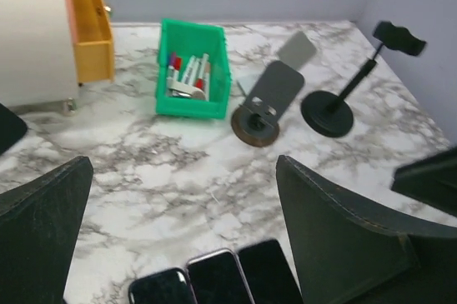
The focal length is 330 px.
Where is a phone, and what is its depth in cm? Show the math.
Pixel: (223, 295)
Endpoints: (196, 298), (245, 281)
Span in the image = √((245 - 196)² + (298 - 281)²) = 52 px
Physical span ≈ 6.9 cm
Depth = focal length · physical span / span in the image = 330 · 6.9 / 52 = 43.8 cm
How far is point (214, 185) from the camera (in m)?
0.518
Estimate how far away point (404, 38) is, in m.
0.492
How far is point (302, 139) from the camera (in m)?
0.615
